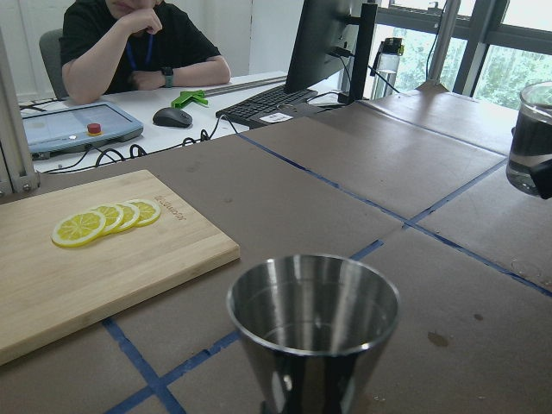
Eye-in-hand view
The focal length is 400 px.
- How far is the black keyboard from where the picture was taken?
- Approximately 46.3 in.
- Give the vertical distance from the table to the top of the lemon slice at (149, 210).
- It reaches 0.9 in.
